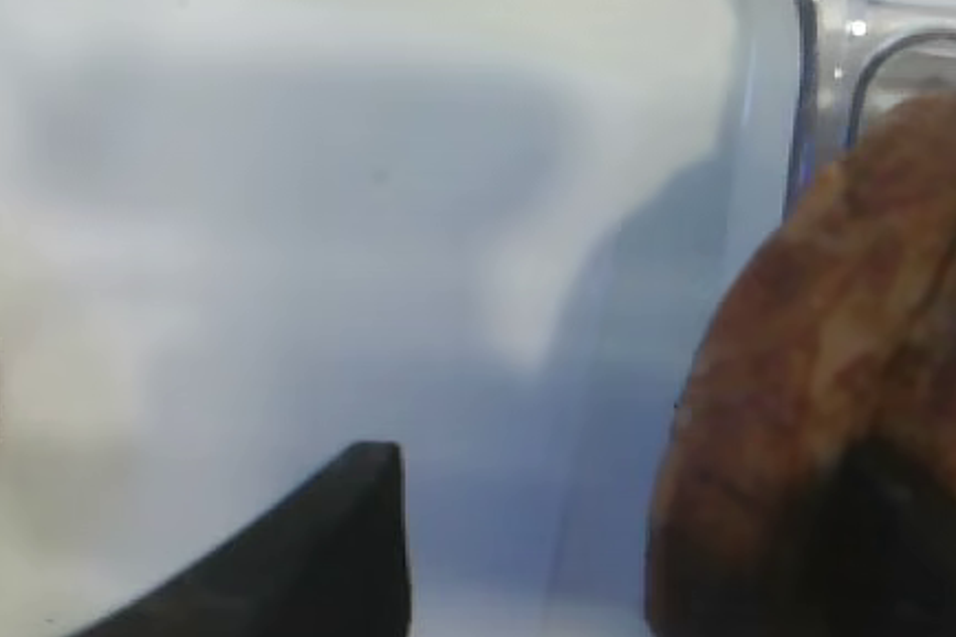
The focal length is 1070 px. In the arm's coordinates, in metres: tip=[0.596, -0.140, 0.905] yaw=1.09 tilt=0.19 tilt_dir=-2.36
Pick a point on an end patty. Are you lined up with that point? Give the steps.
End patty: at (789, 468)
Spot straight below the gripper: (694, 325)
Offset right in the picture: about 0.019 m
Offset up in the picture: about 0.012 m (measured in the arm's xy plane; from this camera angle, the point appears below the landing spot)
Picture right, in the arm's axes = (cos(yaw), sin(yaw)) = (cos(1.09), sin(1.09)) = (0.462, 0.887)
Picture up, in the arm's axes = (-sin(yaw), cos(yaw)) = (-0.887, 0.462)
Move = offset right * picture right + offset up * picture up = 0.019 * (0.462, 0.887) + 0.012 * (-0.887, 0.462) = (-0.002, 0.022) m
New position = tip + move = (0.596, -0.140) + (-0.002, 0.022) = (0.594, -0.118) m
Distance to move = sqrt((-0.002)^2 + 0.022^2) = 0.022 m
Lined up (within 0.02 m)? 0.022 >= 0.02, so no
